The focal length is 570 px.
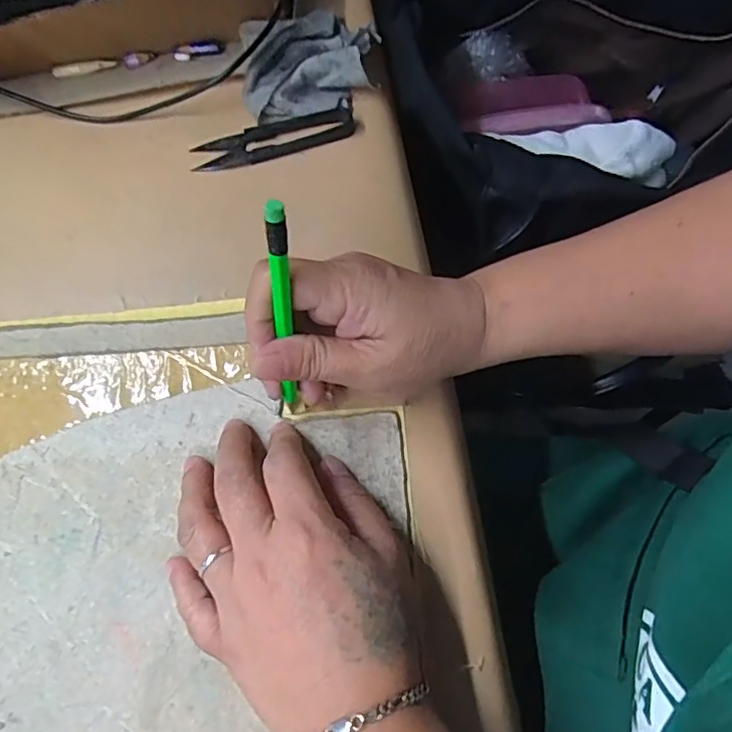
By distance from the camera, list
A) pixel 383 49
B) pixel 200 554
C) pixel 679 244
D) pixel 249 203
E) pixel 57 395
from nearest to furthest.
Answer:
pixel 200 554 < pixel 679 244 < pixel 57 395 < pixel 249 203 < pixel 383 49

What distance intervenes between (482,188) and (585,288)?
151 millimetres

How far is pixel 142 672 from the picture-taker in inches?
9.47

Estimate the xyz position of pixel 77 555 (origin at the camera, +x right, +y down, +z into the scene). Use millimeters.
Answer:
(-131, 86, 259)

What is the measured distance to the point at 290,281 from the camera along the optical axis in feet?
0.716

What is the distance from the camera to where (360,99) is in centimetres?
34.8

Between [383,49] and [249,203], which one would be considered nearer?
[249,203]

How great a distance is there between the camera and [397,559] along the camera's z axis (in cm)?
22.9

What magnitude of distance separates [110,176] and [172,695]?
0.930 feet

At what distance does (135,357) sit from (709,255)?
275mm

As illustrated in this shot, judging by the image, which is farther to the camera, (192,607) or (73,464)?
(73,464)

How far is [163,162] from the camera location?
34.5cm

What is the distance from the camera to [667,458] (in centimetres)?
30.3

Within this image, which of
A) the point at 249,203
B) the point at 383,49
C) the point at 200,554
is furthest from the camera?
the point at 383,49

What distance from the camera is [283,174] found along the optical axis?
33.1 centimetres

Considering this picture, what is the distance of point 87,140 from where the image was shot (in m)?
0.351

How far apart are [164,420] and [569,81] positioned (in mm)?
382

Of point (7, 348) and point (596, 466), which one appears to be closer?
point (7, 348)

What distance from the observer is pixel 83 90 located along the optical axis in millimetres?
363

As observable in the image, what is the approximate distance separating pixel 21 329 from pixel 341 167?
0.196 meters

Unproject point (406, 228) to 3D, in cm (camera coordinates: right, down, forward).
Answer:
(2.4, -7.9, 32.8)

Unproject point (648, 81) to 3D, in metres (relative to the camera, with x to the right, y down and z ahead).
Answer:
(0.242, -0.244, 0.488)

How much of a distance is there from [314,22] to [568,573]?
35.7 centimetres
